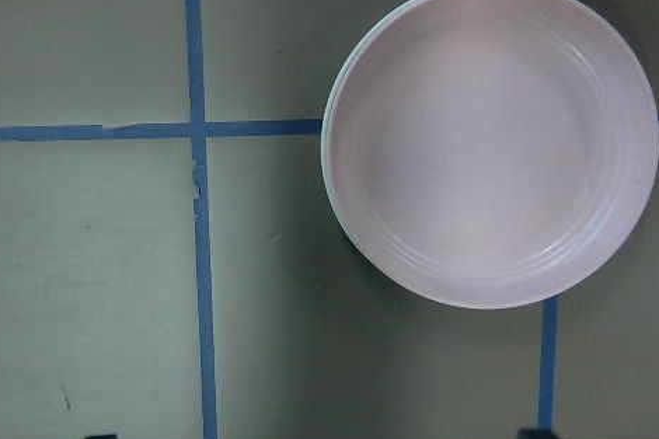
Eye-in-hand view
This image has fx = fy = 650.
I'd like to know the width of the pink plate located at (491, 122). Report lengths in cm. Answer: around 20.4 cm
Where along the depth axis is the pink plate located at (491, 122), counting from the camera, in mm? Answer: around 429 mm
